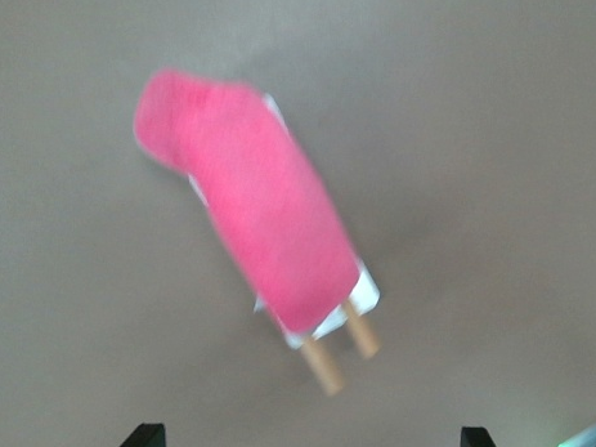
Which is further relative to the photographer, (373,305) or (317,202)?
(373,305)

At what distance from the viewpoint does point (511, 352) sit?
54.0 cm

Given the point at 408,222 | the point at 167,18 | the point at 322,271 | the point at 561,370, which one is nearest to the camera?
the point at 322,271

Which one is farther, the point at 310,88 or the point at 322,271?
the point at 310,88

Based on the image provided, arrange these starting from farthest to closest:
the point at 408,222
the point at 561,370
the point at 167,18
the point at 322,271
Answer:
the point at 561,370, the point at 408,222, the point at 167,18, the point at 322,271

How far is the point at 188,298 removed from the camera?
0.507m

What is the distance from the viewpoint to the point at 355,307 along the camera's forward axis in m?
0.517

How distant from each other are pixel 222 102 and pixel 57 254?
24.6cm

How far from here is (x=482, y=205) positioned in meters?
0.512

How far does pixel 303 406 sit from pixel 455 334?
18.4 centimetres

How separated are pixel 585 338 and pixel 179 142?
0.492 metres

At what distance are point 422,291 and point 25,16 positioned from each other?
1.474 ft

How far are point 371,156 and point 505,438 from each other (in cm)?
36.9

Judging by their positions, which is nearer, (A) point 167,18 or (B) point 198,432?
(A) point 167,18

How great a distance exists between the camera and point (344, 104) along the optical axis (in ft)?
1.601

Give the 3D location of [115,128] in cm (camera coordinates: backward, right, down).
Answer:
(-48.0, -16.6, -8.7)

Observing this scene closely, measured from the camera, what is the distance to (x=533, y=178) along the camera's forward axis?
0.511 metres

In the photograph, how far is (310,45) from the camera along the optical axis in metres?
0.478

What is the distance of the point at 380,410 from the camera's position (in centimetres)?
54.0

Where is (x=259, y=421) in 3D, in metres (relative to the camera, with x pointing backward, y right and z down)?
(-0.531, -0.041, 0.213)

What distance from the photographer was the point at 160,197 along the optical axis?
0.491 meters

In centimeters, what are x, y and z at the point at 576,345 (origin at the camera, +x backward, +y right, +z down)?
(-54.4, 32.3, 14.2)

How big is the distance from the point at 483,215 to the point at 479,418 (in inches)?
9.34
